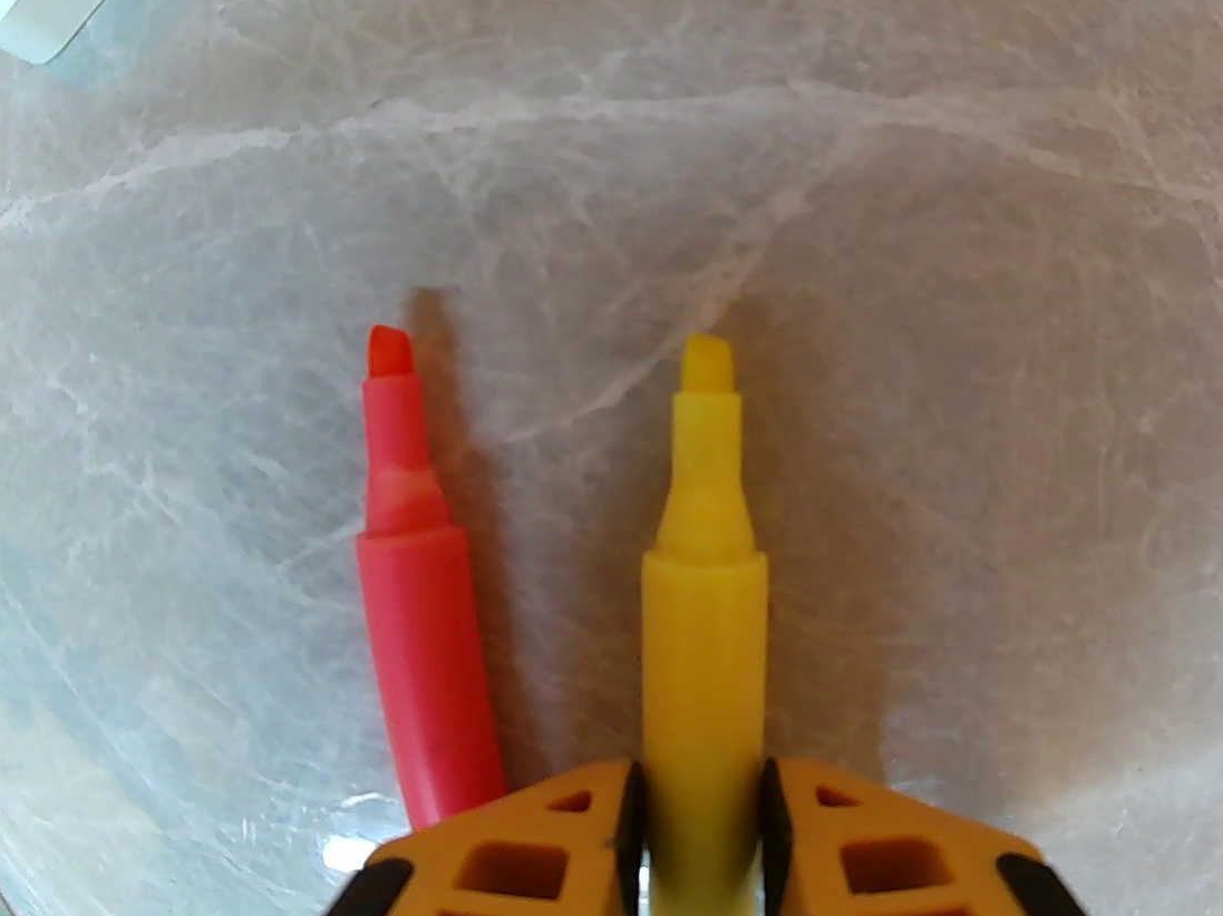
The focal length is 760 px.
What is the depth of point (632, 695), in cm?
9.5
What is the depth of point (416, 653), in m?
0.084
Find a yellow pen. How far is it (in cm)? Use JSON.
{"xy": [706, 605], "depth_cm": 8.2}
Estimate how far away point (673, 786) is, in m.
0.083
